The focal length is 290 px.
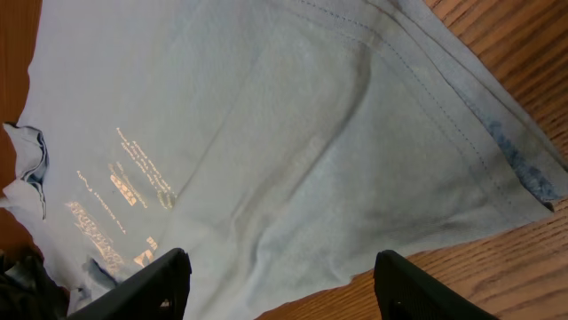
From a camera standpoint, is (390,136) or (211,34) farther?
(211,34)

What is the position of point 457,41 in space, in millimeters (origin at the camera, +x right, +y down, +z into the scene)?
(81, -54, 131)

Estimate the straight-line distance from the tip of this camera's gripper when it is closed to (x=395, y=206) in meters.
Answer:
0.104

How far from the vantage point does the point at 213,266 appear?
0.941ft

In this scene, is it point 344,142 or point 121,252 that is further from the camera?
point 121,252

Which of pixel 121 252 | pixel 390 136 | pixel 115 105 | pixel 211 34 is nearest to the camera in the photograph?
pixel 390 136

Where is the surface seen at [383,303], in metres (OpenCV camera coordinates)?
(0.032, 0.045, 0.088)

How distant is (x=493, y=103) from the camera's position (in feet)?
0.435

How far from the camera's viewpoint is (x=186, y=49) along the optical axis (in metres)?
0.210

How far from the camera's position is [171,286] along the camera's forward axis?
0.263 feet

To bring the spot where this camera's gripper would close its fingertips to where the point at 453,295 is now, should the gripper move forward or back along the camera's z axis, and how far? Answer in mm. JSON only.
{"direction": "back", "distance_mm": 33}

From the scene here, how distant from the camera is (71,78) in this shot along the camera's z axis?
0.296 meters

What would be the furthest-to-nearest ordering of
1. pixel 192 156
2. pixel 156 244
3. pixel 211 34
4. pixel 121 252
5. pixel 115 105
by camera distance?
pixel 121 252 > pixel 156 244 > pixel 115 105 > pixel 192 156 > pixel 211 34

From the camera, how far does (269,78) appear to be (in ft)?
0.607

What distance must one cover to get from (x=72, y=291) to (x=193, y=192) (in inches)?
18.54

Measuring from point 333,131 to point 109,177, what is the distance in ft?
0.905

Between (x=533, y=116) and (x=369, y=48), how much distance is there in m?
0.081

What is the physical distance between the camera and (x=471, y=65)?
0.132m

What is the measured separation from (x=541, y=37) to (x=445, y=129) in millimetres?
51

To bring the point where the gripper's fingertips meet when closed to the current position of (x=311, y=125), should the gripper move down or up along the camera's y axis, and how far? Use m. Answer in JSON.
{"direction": "up", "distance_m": 0.056}

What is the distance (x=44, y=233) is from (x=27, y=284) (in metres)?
0.127

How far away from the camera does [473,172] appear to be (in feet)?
0.481

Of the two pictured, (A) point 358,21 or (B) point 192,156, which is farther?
(B) point 192,156

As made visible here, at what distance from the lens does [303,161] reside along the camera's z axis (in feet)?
0.636

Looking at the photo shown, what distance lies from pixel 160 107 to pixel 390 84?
0.610 ft

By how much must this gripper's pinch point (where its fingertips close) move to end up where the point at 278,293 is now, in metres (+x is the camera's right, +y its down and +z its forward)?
(-0.003, 0.084, 0.158)

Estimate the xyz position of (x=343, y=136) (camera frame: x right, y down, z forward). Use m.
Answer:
(0.037, -0.014, 0.174)
